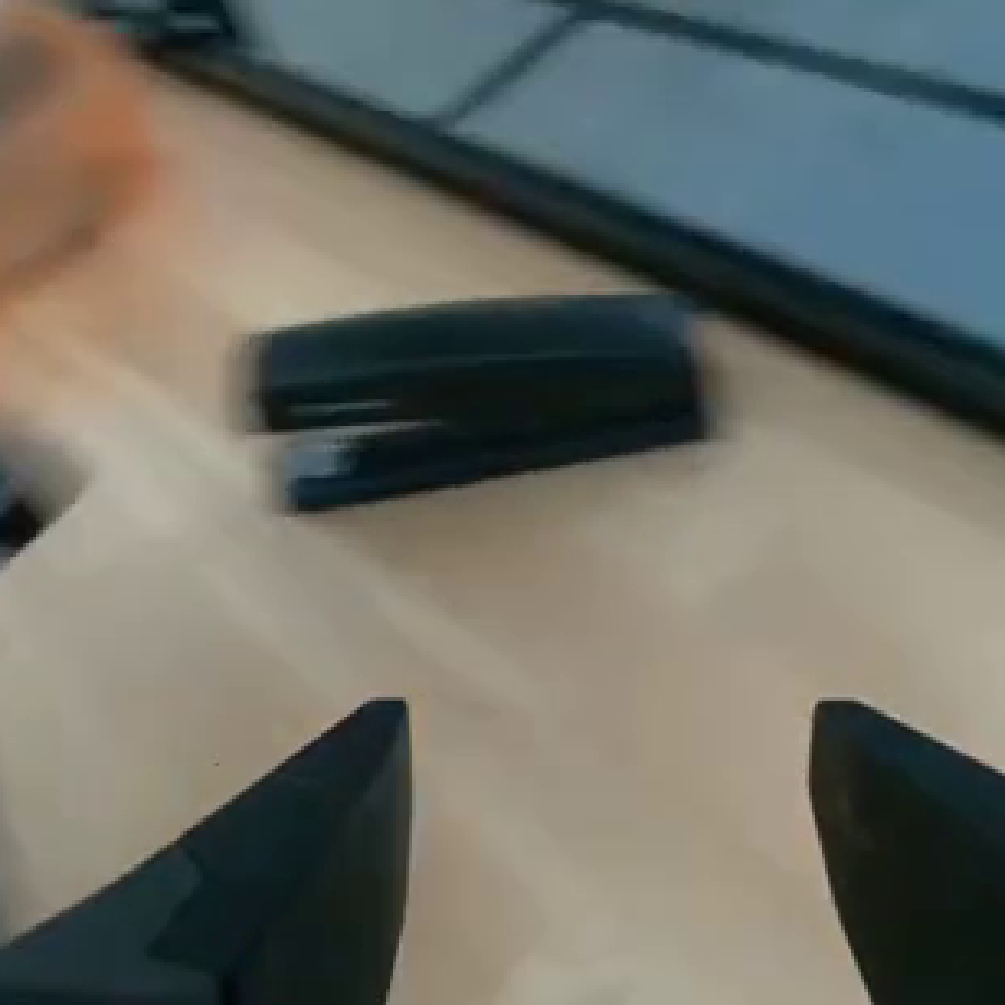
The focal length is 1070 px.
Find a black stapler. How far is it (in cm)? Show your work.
Position in the image: (450, 394)
Edge pixels: (264, 426), (689, 349)
Size in the image = √((689 - 264)² + (426 - 349)²) = 432 px
Physical size ≈ 13.7 cm
Depth = focal length · physical size / size in the image = 1070 · 13.7 / 432 = 33.9 cm
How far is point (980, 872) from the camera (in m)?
0.08
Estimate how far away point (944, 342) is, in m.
0.33
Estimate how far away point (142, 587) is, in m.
0.37
